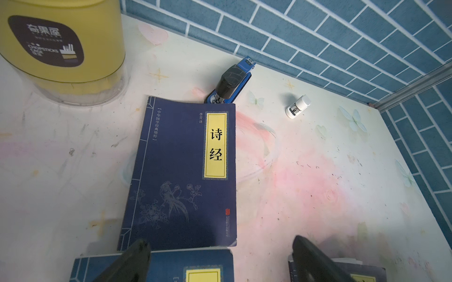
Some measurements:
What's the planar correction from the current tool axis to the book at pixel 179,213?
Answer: Left: 0.049 m, then down: 0.059 m.
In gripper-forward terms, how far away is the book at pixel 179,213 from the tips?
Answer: 0.075 m.
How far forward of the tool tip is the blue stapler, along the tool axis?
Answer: 0.206 m.
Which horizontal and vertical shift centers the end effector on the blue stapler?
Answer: Right: 0.024 m, then up: 0.073 m.
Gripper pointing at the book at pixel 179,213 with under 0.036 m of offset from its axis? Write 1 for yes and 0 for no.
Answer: 0
